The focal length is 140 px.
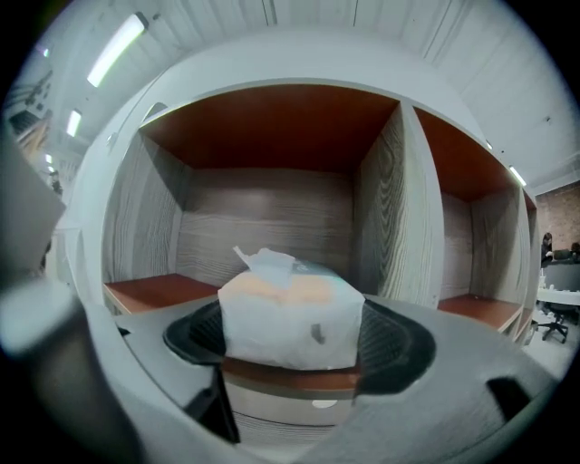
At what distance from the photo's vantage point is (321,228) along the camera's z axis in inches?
7.63

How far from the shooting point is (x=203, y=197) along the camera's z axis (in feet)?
0.698

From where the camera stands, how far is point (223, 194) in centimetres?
20.9

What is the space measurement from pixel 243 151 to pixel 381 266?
217mm

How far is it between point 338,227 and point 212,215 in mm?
201

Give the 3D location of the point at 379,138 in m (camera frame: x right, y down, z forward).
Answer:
(0.093, -0.096, 0.114)

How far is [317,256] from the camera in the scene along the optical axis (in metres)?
0.192

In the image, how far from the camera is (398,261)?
8.6cm

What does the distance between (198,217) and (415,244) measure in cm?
27.9

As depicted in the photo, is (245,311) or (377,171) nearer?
(245,311)

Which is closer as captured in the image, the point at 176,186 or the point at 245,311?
the point at 245,311

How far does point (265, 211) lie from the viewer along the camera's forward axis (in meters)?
0.201

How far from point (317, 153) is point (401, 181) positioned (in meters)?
0.117

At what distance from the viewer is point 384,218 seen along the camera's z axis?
11.0 cm

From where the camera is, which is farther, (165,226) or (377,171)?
(165,226)

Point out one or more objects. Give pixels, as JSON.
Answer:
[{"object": "pack", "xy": [291, 312]}]

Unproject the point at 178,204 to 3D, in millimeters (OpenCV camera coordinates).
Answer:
(-205, -45, 205)

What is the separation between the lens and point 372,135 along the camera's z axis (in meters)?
0.117
